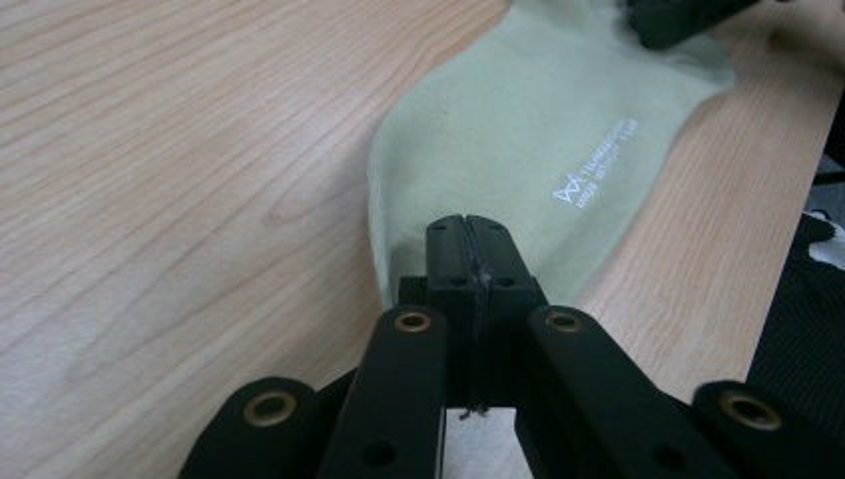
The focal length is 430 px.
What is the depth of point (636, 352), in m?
0.118
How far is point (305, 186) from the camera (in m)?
0.113
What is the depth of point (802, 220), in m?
0.198
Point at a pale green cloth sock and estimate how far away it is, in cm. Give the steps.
Position in the image: (523, 140)
Endpoints: (422, 81), (625, 226)
Span in pixels = √((625 − 422)² + (226 − 81)²) = 249 px
Physical span ≈ 7.8 cm
Distance from the camera = focal length × physical span / span in pixels = 430 × 7.8 / 249 = 13.5 cm
